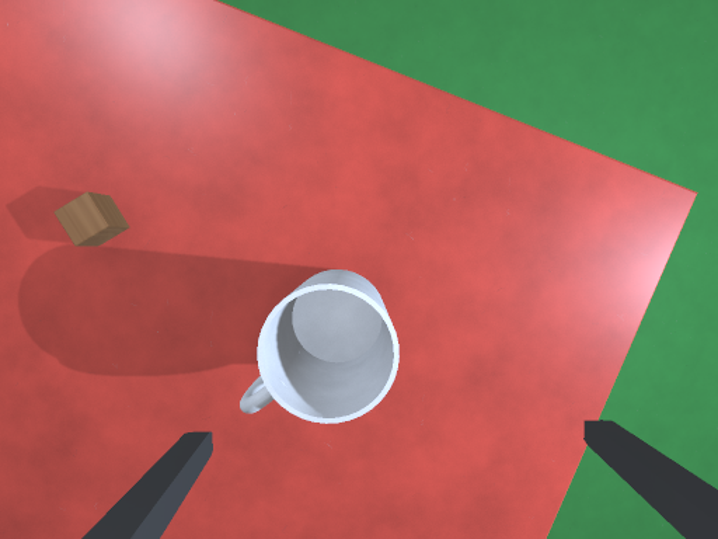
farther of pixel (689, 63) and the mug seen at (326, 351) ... pixel (689, 63)
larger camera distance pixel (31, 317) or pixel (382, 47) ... pixel (382, 47)
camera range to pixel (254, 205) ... 32.4 centimetres
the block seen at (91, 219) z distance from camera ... 29.5 centimetres
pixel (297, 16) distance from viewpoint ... 100.7 centimetres
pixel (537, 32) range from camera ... 101.4 centimetres
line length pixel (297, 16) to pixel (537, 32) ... 59.5 centimetres
